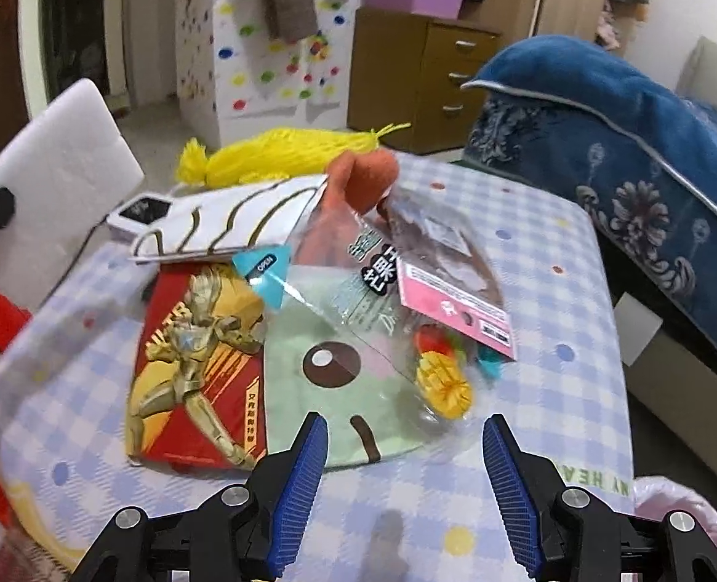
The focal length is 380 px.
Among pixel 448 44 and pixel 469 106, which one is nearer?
pixel 448 44

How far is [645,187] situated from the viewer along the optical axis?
1.257 ft

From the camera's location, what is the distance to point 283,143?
1.085 feet

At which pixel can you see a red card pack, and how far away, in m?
(197, 368), 0.169 m

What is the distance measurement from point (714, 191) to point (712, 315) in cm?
17.3

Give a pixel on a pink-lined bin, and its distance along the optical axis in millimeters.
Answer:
(664,496), 267 millimeters

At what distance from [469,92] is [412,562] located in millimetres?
1603

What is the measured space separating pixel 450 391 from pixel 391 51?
1.48 metres

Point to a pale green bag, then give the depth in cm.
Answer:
(333,392), 17.0 cm

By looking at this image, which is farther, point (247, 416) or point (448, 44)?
point (448, 44)

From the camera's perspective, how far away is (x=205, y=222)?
0.20 meters

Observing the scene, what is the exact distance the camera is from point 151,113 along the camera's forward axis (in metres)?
2.12

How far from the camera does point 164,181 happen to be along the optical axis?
131.5 cm

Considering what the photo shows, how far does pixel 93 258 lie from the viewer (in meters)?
0.28

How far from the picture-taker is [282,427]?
161mm

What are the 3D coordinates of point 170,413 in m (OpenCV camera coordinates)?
(-0.093, 0.056, 0.161)

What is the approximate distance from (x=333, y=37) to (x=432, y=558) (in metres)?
1.71

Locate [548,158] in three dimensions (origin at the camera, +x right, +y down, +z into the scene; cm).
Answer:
(27.9, -20.9, 50.1)

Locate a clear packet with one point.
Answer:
(437,306)

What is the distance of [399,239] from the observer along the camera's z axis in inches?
8.88

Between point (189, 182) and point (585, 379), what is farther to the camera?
point (189, 182)
